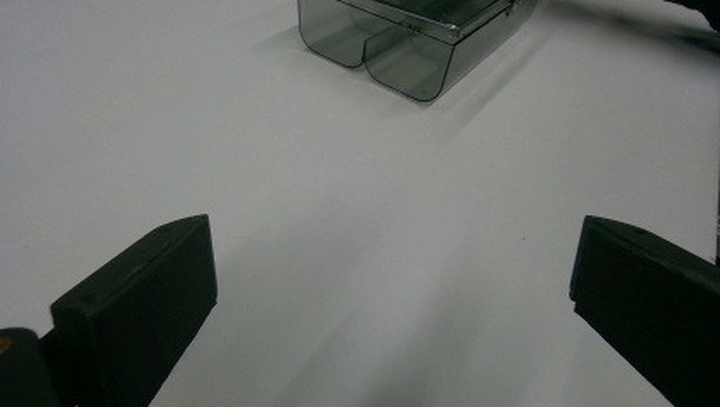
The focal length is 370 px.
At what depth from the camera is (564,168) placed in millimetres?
224

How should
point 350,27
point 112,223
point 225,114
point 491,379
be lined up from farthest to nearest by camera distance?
1. point 350,27
2. point 225,114
3. point 112,223
4. point 491,379

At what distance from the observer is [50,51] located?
255mm

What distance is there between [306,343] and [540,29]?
1.208ft

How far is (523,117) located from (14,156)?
0.303m

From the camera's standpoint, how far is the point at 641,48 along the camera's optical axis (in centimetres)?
34.9

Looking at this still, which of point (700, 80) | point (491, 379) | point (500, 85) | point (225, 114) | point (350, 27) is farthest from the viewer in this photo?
point (700, 80)

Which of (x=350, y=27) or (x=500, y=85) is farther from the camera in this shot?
(x=500, y=85)

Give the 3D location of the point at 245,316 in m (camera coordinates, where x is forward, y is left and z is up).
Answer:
(0.147, 0.046, -0.045)

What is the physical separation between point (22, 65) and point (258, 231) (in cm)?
21.5

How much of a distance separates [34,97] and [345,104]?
7.46 inches

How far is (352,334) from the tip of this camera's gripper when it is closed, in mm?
57

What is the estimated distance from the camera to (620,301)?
2.89 inches

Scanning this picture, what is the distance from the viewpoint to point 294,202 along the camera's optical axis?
0.613 ft

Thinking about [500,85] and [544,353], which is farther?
[500,85]

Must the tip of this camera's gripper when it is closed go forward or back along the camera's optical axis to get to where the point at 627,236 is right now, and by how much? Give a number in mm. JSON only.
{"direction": "back", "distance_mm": 40}

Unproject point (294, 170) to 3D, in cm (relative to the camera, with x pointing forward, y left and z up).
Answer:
(20.2, 3.6, 1.8)

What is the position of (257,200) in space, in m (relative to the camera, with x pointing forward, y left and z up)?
(0.186, 0.052, 0.001)

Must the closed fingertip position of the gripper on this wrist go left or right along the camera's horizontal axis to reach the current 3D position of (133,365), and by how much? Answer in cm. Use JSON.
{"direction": "left", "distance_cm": 4.9}

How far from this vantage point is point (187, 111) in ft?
0.745

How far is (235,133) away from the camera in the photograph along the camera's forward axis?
217 mm

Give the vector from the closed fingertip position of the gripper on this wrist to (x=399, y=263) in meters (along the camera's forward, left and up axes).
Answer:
(0.056, -0.009, -0.020)

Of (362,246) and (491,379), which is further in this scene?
(362,246)

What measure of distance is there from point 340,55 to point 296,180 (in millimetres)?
127

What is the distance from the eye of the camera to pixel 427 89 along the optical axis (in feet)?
0.830

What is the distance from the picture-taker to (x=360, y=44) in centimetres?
26.0

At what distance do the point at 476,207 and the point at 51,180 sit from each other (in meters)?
0.217
